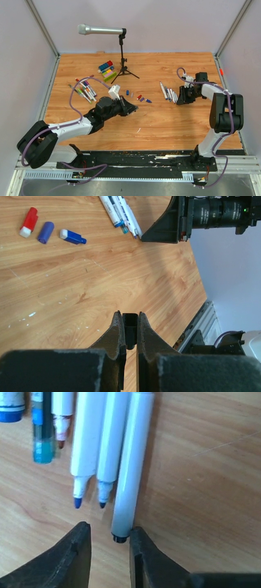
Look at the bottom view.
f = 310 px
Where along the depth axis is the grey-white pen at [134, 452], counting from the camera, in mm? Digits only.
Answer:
129
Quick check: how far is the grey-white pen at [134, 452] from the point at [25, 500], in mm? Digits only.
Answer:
77
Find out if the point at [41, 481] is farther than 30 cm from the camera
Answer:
no
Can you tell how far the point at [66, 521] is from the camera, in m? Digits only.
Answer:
0.167
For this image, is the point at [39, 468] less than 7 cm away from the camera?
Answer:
no
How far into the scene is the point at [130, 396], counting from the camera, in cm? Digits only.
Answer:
12.3
